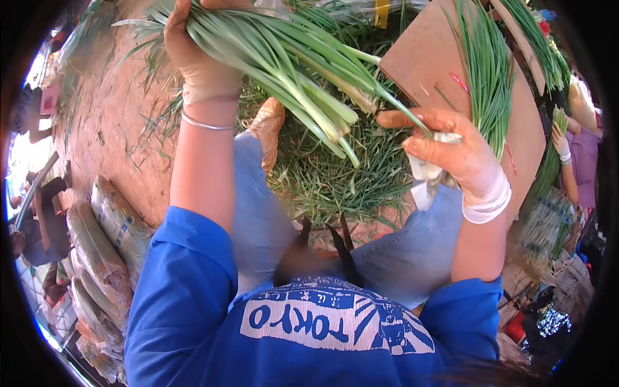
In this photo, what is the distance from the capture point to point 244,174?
29.8 cm

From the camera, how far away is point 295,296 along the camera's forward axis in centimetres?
20.0

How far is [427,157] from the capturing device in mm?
142

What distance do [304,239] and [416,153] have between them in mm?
315

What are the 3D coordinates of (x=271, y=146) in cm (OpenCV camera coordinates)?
(-13.1, -14.0, 65.2)

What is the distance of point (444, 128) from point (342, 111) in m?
0.10

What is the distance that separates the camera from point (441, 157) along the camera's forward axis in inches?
5.24

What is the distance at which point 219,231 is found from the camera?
221 millimetres

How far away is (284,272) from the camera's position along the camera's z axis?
339mm

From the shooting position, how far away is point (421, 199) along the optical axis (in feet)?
0.57

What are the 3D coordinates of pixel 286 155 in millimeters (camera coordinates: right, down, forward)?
(-86, -120, 723)

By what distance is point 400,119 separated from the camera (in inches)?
6.50

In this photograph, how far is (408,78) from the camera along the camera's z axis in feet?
0.90

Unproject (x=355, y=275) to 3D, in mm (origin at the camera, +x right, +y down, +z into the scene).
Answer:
(82, 157, 324)
